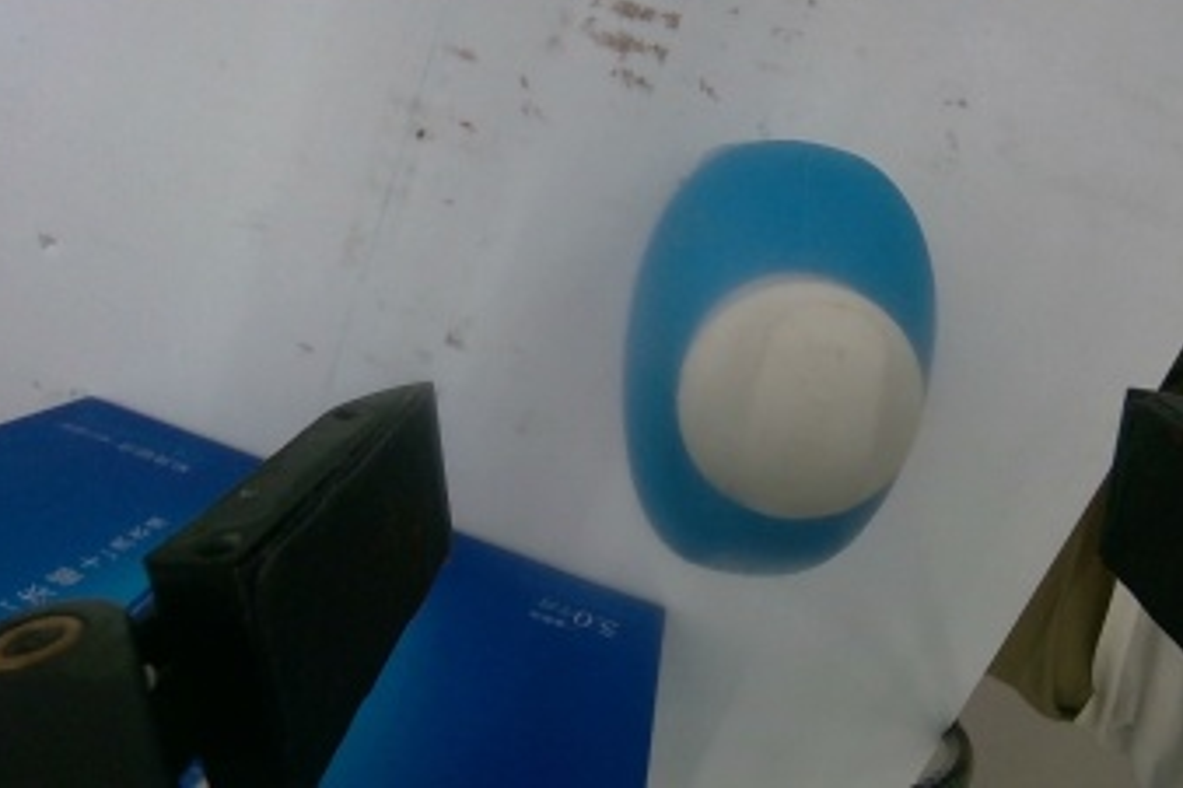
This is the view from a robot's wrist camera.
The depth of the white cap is 9.2 centimetres.
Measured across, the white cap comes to 3.2 centimetres.
